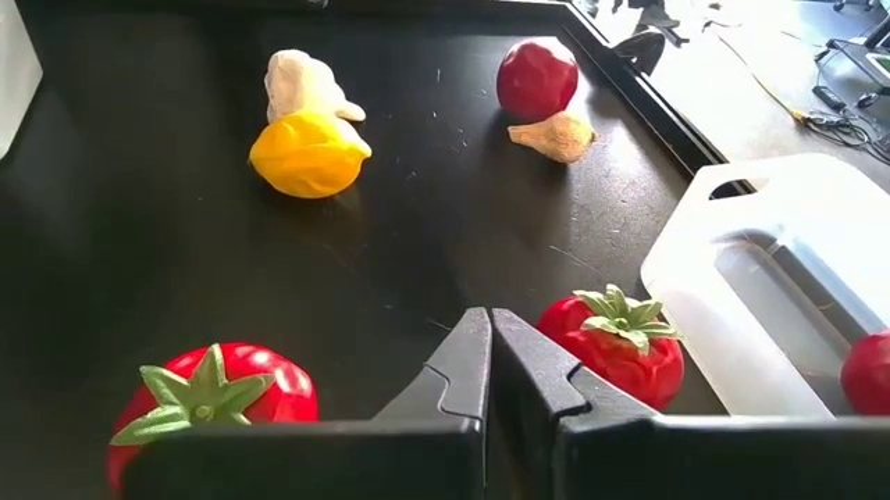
> Should I tell a person facing the camera to turn to their right from the yellow lemon seen at (310,152) to find the tomato seen at (604,325)?
No.
> Suppose the robot is aiming for the off-white garlic bulb seen at (301,84) but is positioned above the tomato seen at (604,325) by mistake. To fix this, should it move right or left?
Left.
> If the yellow lemon seen at (310,152) gets towed away from the middle of the image, which side goes last, left or right?
Right.
